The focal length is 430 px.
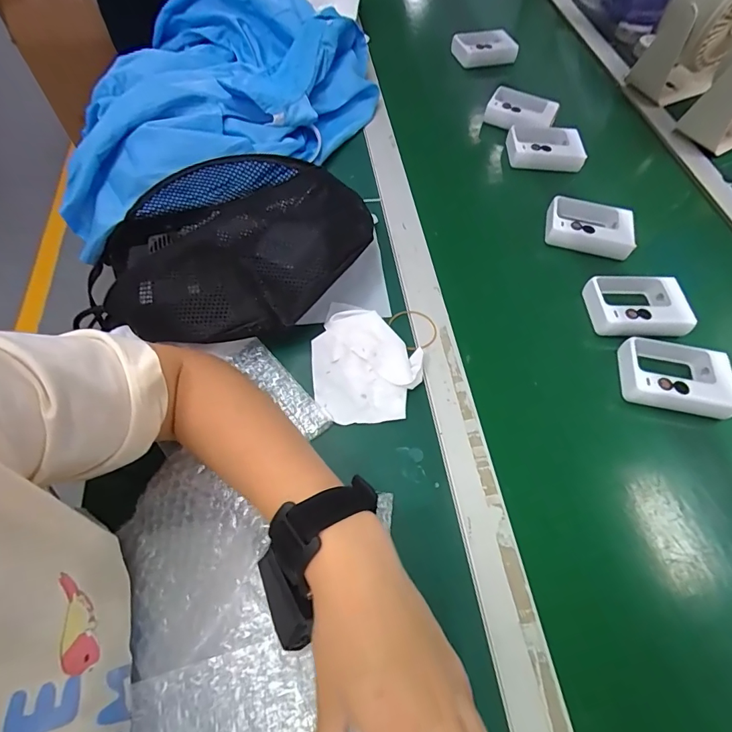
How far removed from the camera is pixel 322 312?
1.453ft

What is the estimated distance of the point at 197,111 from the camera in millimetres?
486

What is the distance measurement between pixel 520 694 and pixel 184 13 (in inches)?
34.59

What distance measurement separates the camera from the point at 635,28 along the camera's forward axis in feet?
2.435

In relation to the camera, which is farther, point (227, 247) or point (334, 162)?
point (334, 162)

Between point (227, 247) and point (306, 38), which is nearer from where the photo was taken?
point (227, 247)

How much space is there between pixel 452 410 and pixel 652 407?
20.5cm

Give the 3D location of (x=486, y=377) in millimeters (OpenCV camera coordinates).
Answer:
(167, 15, 590)

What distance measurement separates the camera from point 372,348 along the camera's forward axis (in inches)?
16.01

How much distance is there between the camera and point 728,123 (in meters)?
0.561

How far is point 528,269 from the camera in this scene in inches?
21.60

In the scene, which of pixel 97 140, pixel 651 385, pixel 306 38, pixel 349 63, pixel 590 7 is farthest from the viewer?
pixel 590 7

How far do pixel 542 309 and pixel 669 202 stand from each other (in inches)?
15.52

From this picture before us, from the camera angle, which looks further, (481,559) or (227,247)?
(227,247)

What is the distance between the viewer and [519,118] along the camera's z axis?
0.599 m

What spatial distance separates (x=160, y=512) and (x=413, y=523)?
195 mm

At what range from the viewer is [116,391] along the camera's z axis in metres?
0.252

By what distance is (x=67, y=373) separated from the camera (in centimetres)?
23.3

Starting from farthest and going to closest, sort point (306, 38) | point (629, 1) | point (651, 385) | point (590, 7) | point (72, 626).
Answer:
point (590, 7)
point (629, 1)
point (306, 38)
point (651, 385)
point (72, 626)

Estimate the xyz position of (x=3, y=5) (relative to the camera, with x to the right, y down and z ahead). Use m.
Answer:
(-0.945, -0.939, 1.115)

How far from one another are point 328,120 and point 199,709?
0.639 meters

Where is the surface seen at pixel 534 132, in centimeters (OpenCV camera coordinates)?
(23.5, -32.6, 59.6)

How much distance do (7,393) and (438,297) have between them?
1.201 feet
